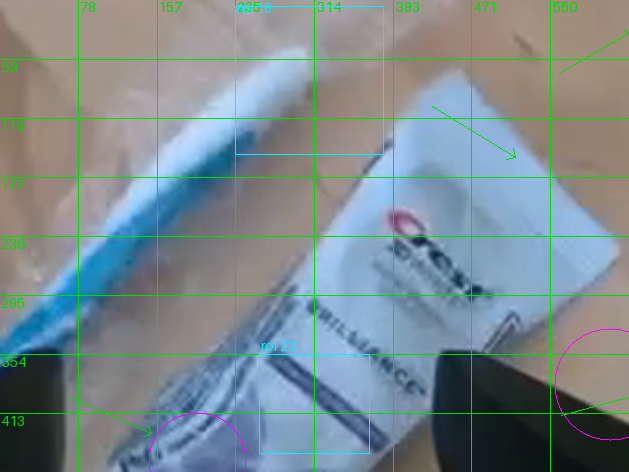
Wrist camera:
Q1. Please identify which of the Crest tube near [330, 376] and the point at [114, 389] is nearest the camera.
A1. the Crest tube near [330, 376]

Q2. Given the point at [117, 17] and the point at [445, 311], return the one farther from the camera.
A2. the point at [117, 17]

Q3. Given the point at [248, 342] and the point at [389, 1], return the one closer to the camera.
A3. the point at [248, 342]

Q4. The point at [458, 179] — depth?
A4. 145 millimeters

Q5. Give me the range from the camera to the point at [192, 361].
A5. 154 millimeters

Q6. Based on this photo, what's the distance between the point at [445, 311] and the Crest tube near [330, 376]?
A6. 19 millimeters

